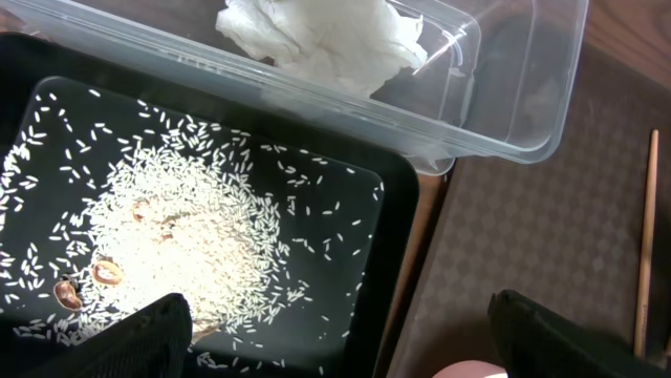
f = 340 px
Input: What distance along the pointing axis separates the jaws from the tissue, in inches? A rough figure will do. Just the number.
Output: 7
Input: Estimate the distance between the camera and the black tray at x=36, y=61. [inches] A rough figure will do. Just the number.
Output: 8
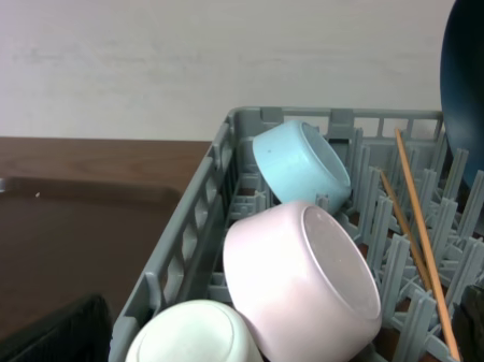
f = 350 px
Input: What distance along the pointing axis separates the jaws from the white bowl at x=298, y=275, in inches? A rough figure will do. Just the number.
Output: 3
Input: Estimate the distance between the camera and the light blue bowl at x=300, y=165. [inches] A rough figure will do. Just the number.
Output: 13
